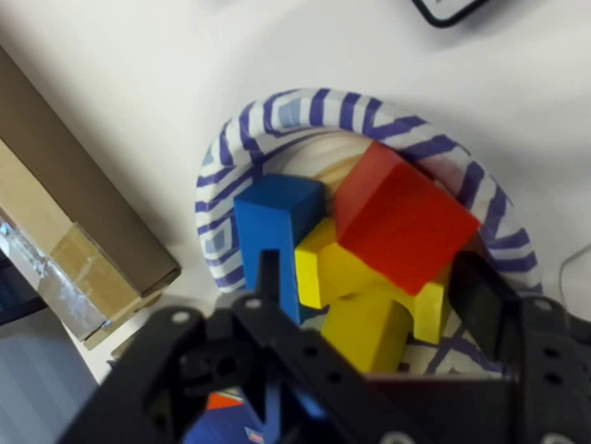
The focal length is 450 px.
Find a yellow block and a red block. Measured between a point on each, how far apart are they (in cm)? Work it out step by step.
Yellow block: at (367, 325), depth: about 16.6 cm
Red block: at (405, 227), depth: about 14.5 cm
Offset in the image plane: about 3.7 cm
Depth offset = 16.6 - 14.5 = 2.1 cm
Straight-line distance = sqrt(offset in the image plane^2 + depth offset^2) = sqrt(3.7^2 + 2.1^2) = 4.3 cm
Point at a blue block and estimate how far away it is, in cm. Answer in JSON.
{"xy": [279, 205], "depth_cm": 17.8}
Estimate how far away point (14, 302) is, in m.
3.257
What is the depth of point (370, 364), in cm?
15.3
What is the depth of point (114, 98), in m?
0.267
